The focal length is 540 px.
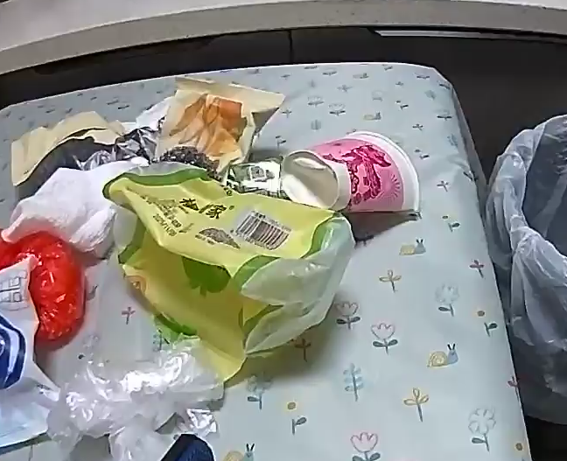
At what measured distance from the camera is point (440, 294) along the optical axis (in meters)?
0.353

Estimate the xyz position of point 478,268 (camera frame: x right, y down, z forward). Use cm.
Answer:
(13.7, 2.6, 36.5)

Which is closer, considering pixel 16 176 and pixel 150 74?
pixel 16 176

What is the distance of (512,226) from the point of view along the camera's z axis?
38.1 centimetres

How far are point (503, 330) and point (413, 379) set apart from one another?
0.237 ft

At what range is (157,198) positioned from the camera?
34.1 cm

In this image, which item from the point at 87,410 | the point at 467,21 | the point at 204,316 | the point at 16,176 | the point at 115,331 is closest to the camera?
the point at 87,410

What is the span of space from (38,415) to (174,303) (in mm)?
121

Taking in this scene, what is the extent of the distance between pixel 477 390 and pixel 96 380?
0.221m

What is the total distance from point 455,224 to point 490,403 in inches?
6.17

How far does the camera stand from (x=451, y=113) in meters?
0.533

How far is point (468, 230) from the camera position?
0.396m

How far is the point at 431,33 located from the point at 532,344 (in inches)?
17.87

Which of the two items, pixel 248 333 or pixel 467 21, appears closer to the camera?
pixel 248 333

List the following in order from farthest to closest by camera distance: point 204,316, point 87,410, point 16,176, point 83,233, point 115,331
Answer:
point 16,176 → point 83,233 → point 115,331 → point 204,316 → point 87,410

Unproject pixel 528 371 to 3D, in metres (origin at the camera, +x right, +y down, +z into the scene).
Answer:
(0.196, 0.114, 0.395)

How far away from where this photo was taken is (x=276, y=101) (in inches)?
17.99

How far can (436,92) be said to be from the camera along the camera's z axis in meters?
0.564

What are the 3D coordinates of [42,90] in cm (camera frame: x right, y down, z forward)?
(-38.5, -21.8, 76.9)

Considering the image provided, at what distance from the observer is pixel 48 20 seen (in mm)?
795

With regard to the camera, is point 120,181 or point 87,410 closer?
point 87,410

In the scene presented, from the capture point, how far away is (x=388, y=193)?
0.381 metres

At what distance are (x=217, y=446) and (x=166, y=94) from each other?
46.4 cm
